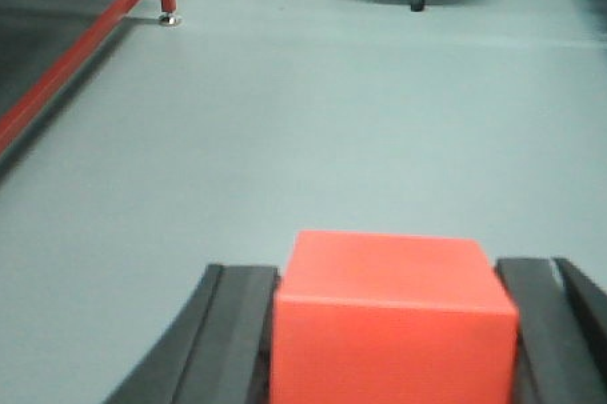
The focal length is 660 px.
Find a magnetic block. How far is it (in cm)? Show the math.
Location: (395, 328)
Endpoints: (273, 349), (514, 353)
Size in the image = √((514 - 273)² + (353 - 349)²) = 241 px
Real size ≈ 3.4 cm
Distance = focal length × real size / size in the image = 660 × 3.4 / 241 = 9.3 cm
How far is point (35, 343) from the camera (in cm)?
127.0
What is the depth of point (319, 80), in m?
2.100
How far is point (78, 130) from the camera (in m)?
1.831
